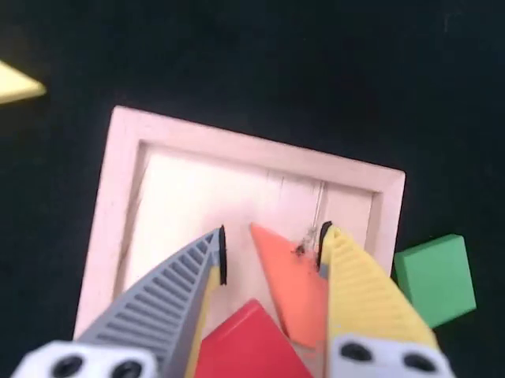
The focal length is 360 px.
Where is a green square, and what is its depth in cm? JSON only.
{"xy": [434, 276], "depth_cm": 16.5}
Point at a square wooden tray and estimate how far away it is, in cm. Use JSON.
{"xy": [260, 146], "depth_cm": 14.5}
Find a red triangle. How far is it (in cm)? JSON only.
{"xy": [248, 346], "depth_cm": 13.9}
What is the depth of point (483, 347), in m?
0.186
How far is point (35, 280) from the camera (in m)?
0.124
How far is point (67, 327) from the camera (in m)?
0.127
